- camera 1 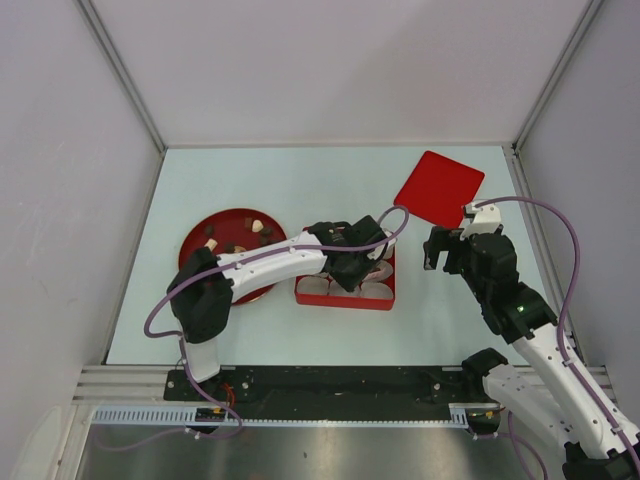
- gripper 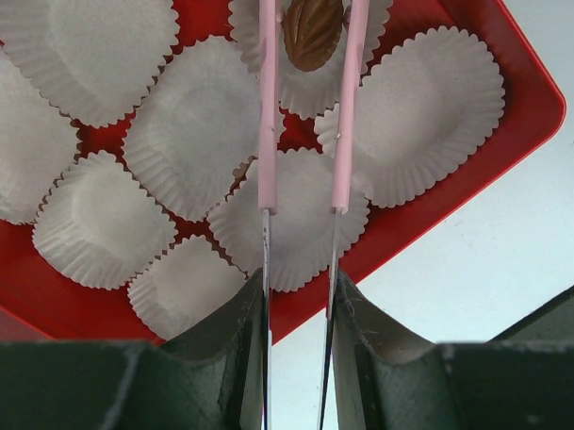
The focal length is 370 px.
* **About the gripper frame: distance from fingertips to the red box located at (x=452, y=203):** 7.0 centimetres
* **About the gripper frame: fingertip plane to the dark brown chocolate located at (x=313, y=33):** 6.6 centimetres
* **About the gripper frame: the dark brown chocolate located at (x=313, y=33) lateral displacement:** Right by 0.5 centimetres
